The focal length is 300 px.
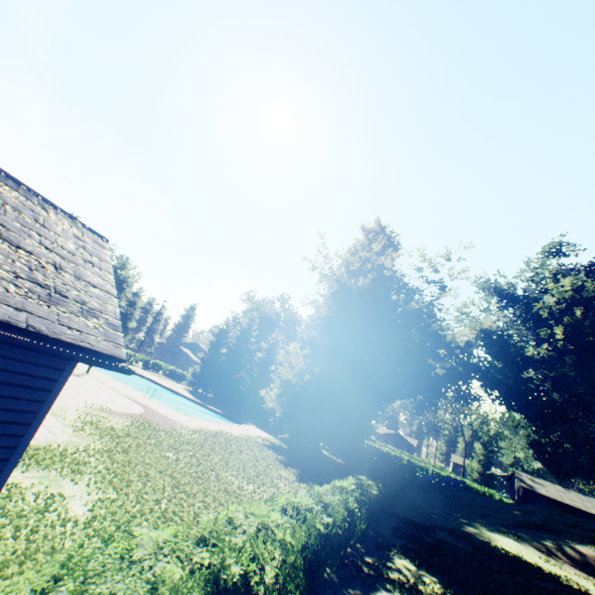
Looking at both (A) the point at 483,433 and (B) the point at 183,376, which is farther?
(A) the point at 483,433

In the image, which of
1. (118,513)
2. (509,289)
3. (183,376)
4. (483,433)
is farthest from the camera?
(483,433)

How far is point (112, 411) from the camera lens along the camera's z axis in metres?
15.9

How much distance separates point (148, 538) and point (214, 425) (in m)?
21.4

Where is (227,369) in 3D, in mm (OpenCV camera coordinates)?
(-10204, 10475, 43250)

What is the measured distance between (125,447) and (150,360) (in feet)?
140

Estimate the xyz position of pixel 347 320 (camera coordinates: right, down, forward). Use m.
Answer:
(4.52, 2.07, 27.06)

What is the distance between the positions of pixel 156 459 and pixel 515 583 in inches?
594

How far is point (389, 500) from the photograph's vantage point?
17906 millimetres

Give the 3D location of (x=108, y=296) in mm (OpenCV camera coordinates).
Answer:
(-3806, -28, 5984)

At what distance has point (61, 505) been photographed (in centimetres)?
661

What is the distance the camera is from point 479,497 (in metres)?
33.7

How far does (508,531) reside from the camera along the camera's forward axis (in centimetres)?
2080

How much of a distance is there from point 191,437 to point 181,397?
66.9 ft

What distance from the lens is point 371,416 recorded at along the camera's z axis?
25578 mm

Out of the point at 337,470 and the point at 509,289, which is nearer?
the point at 337,470

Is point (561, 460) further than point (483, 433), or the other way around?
point (483, 433)

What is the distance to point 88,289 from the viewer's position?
5.59 metres

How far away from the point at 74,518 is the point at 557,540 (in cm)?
2937

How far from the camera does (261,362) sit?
4231 centimetres

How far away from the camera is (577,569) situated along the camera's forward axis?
1716 centimetres

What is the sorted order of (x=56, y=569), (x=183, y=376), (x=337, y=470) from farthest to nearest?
(x=183, y=376)
(x=337, y=470)
(x=56, y=569)

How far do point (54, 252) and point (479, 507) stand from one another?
39319 millimetres
